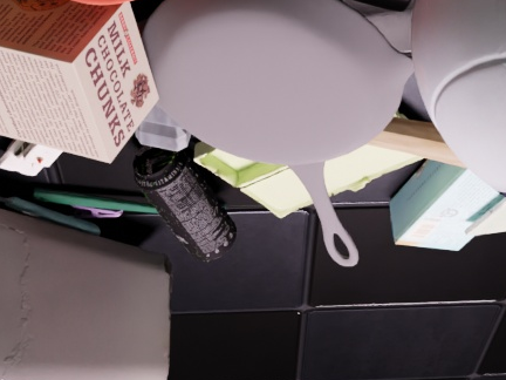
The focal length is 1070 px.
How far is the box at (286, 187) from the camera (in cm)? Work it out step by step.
Edges: (194, 156), (419, 159)
True size ≈ 20.6 cm
Size in pixels = sqrt((419 - 194)^2 + (159 - 156)^2) = 225 px
Depth = focal length * true size / size in pixels = 1070 * 20.6 / 225 = 98.0 cm
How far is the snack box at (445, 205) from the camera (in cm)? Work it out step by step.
Edges: (466, 169), (407, 246)
True size ≈ 9.2 cm
Size in pixels = sqrt((466 - 407)^2 + (246 - 169)^2) = 97 px
Depth = focal length * true size / size in pixels = 1070 * 9.2 / 97 = 101.5 cm
